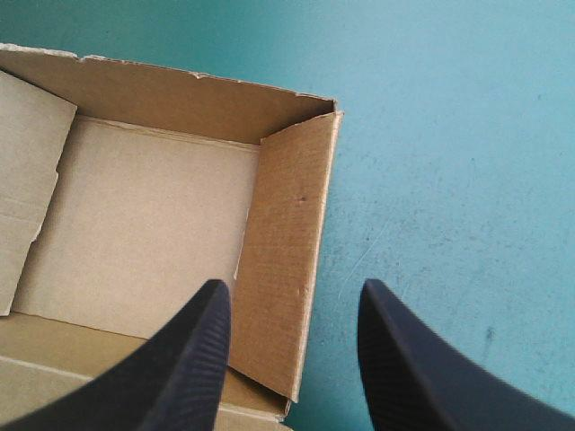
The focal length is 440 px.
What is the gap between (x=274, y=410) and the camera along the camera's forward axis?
0.805ft

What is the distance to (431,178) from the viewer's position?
38.6 centimetres

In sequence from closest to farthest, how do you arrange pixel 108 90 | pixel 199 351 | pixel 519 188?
pixel 199 351
pixel 108 90
pixel 519 188

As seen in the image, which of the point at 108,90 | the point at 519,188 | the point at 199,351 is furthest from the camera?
the point at 519,188

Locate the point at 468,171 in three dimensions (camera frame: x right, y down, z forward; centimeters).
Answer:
(15.8, -2.0, 38.6)

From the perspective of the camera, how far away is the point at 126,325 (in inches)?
14.30

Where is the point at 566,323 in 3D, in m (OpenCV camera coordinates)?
(0.221, 0.102, 0.354)

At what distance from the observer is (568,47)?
1.356 feet

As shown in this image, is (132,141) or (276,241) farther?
(132,141)

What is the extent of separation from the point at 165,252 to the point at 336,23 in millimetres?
265

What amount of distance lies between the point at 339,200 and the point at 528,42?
0.766 feet

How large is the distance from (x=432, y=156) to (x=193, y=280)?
232mm

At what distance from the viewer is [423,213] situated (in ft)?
1.243

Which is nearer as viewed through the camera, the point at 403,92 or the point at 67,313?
the point at 67,313

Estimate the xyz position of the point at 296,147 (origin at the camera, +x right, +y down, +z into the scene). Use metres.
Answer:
(0.008, -0.034, 0.318)

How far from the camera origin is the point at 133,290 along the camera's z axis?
0.370 m

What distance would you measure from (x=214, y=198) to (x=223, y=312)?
28.1cm

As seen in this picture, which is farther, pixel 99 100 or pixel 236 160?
pixel 236 160

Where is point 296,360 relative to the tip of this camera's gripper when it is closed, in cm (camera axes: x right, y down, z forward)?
(0.4, 6.0, 12.6)

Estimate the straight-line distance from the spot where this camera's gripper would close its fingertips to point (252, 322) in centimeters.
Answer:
20.0

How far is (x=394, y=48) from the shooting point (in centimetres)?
41.8

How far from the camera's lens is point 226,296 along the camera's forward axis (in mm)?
113

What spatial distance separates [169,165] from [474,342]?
0.292 metres

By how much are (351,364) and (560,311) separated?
171 millimetres

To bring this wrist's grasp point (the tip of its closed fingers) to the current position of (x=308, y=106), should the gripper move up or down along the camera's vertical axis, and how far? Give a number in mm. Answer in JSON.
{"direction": "up", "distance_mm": 92}

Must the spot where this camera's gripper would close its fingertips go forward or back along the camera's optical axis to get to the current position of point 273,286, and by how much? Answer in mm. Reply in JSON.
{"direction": "forward", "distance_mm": 175}

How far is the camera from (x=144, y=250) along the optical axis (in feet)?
1.239
